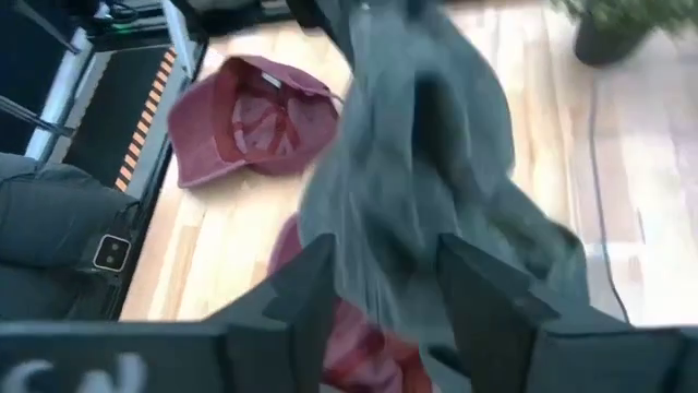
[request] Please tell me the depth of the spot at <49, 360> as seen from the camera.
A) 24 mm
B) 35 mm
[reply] B
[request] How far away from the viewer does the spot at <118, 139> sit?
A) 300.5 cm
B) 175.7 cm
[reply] B
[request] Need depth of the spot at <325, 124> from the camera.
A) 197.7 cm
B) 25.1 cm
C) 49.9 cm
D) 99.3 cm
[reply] C
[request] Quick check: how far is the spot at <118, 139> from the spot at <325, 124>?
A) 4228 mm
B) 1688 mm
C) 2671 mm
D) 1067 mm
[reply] B
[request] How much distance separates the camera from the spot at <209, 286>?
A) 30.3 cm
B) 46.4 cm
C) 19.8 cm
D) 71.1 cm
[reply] B
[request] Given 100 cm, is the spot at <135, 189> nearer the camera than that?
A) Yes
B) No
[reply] A
